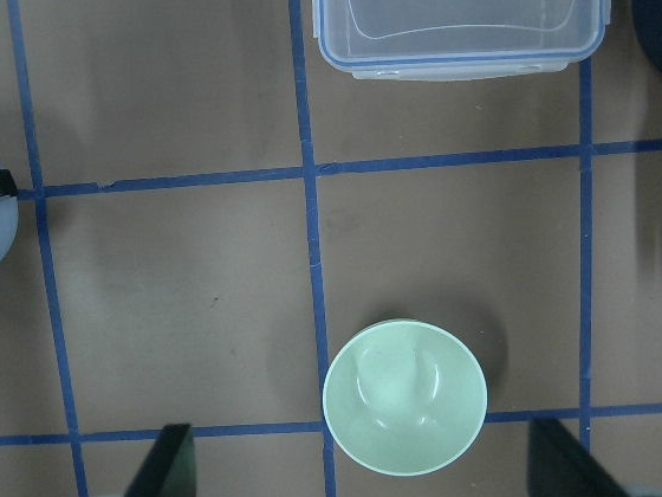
depth of point (x=562, y=335): 50.0 cm.
camera-to-point (x=90, y=128) distance: 47.6 cm.
distance camera to point (x=429, y=238): 48.7 cm.
depth to point (x=283, y=121): 47.2 cm.
camera-to-point (x=255, y=86) distance: 46.8 cm.
point (x=248, y=244) distance to camera: 49.1 cm.
